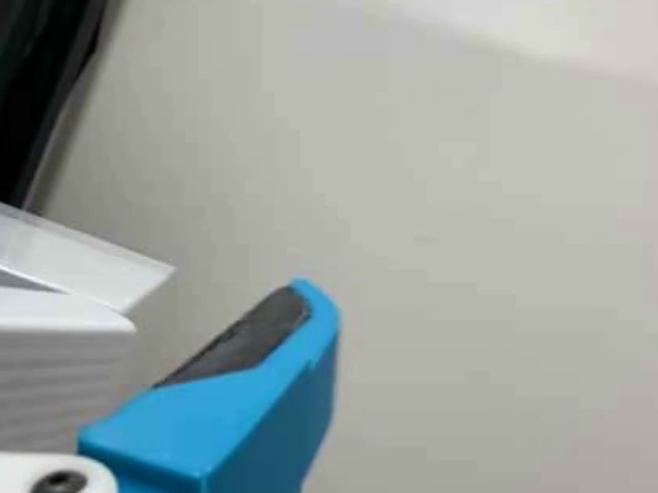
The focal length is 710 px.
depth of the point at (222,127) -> Roughly 54 cm from the viewpoint.
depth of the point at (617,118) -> Roughly 47 cm from the viewpoint.
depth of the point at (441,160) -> Roughly 50 cm from the viewpoint.
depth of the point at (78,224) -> Roughly 57 cm from the viewpoint.
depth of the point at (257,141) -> Roughly 54 cm from the viewpoint.
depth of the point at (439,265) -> Roughly 49 cm from the viewpoint.
